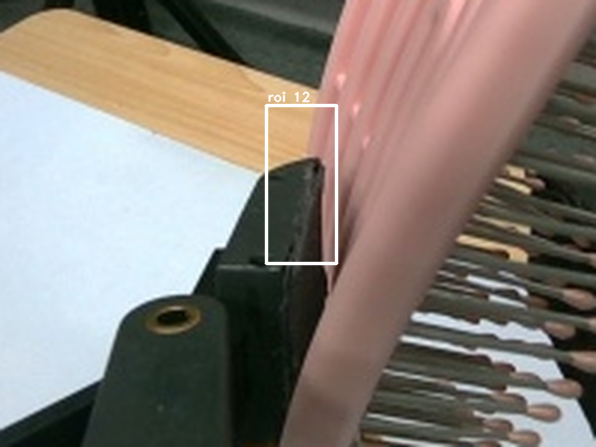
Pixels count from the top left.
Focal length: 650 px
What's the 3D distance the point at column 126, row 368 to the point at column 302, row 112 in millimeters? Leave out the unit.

350

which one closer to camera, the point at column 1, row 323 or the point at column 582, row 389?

point at column 582, row 389

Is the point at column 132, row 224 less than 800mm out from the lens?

yes

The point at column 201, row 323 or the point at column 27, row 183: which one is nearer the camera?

point at column 201, row 323

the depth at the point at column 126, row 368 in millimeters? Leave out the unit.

66

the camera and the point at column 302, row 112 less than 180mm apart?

no

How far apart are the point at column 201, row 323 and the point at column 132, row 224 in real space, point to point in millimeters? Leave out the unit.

264

